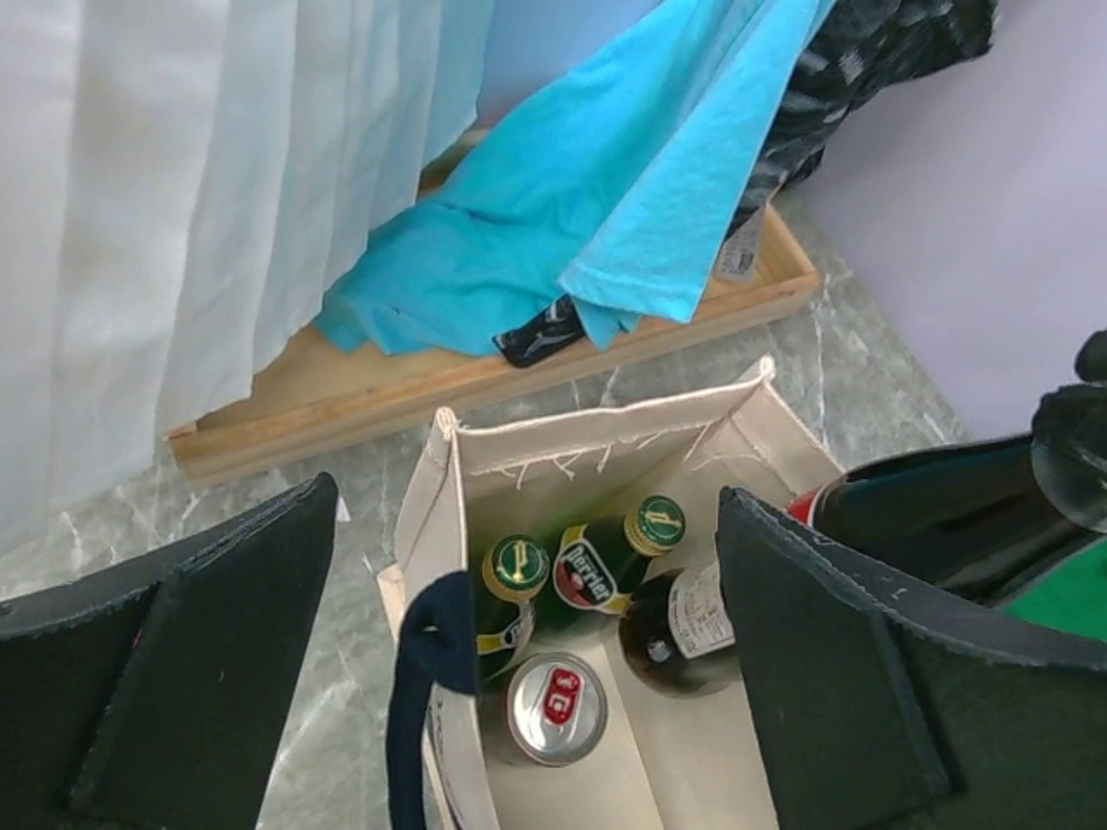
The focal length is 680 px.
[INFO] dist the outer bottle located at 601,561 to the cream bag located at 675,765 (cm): 16.9
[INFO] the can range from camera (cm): 32.0
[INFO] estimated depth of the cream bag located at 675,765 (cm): 42.6
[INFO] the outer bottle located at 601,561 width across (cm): 4.9
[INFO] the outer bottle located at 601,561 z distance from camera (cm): 35.6
